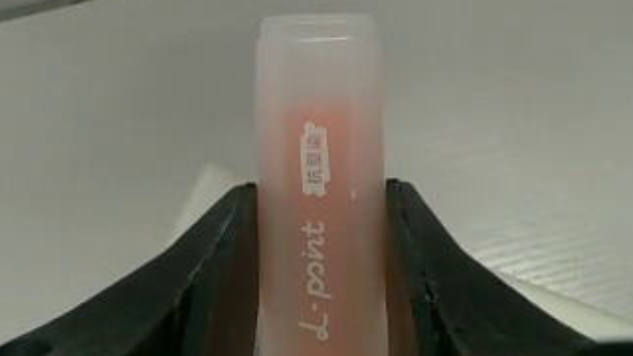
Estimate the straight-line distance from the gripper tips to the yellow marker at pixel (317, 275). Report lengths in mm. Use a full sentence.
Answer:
The distance from the fingertips to the yellow marker at pixel (317, 275) is 17 mm.
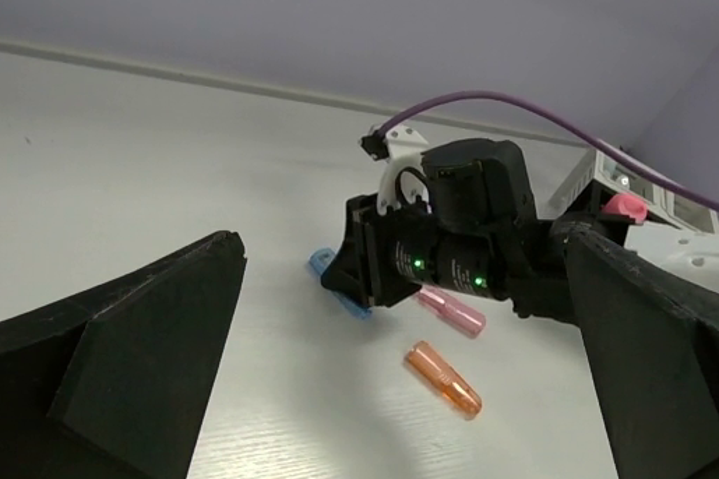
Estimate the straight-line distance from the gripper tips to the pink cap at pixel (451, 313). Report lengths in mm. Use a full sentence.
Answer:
The distance from the fingertips to the pink cap at pixel (451, 313) is 442 mm.
